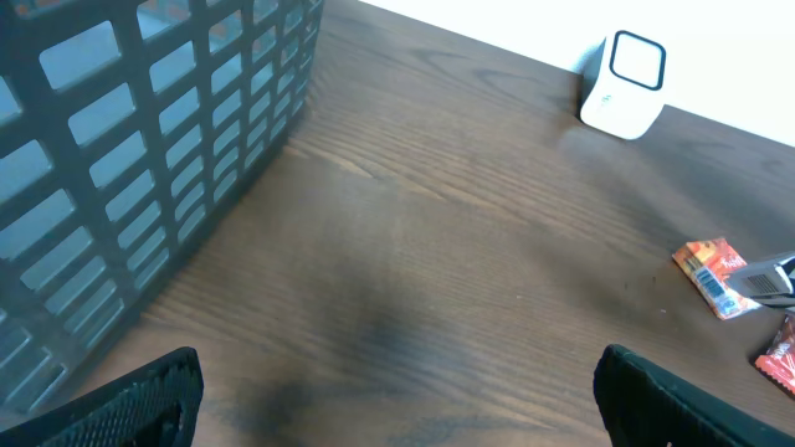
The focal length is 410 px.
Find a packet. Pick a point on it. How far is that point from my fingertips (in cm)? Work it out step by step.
Where the fingertips would meet: pixel (397, 367), depth ≈ 9.5 cm
Packet: pixel (708, 260), depth ≈ 37.4 cm
Ahead = object depth − fingertip depth = 37.4 − 9.5 = 27.9 cm
Right of the fingertips ≈ 29.0 cm
Down from the fingertips ≈ -0.1 cm
Total distance = √(ahead² + right² + down²) = √(27.9² + 29.0² + (-0.1)²) = 40.2 cm
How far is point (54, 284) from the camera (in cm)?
15.3
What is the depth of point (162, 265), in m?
0.23
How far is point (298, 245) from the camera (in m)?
0.31
